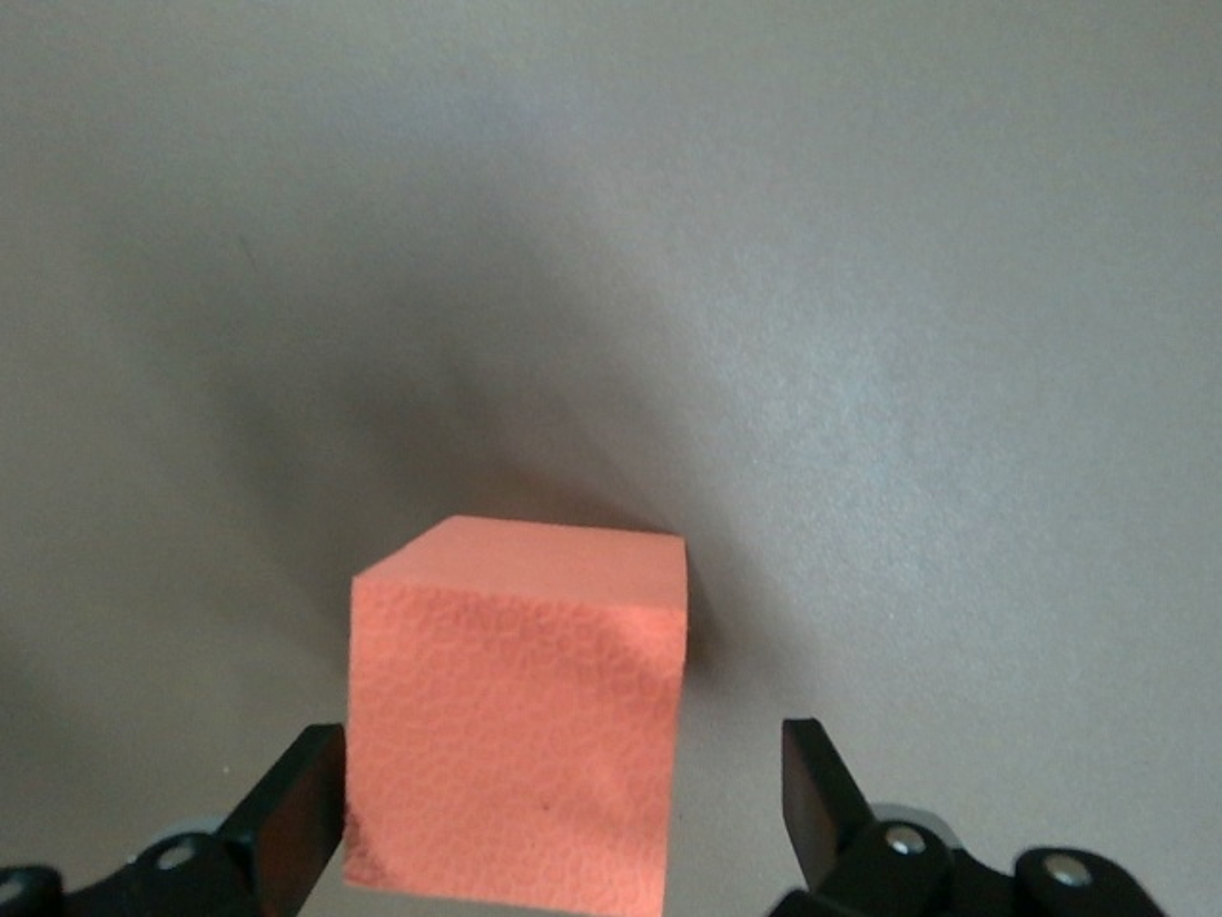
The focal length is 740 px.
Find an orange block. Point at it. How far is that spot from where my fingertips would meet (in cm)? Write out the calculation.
Where the fingertips would meet: at (566, 730), depth ≈ 16.4 cm
Orange block: at (516, 677), depth ≈ 12.2 cm
Ahead = object depth - fingertip depth = 12.2 - 16.4 = -4.2 cm
Right of the fingertips ≈ -0.6 cm
Down from the fingertips ≈ -2.4 cm
Distance = √(ahead² + right² + down²) = √((-4.2)² + (-0.6)² + (-2.4)²) = 4.9 cm
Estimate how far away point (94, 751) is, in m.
0.197
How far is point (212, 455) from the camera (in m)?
0.187
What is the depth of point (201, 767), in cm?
19.6
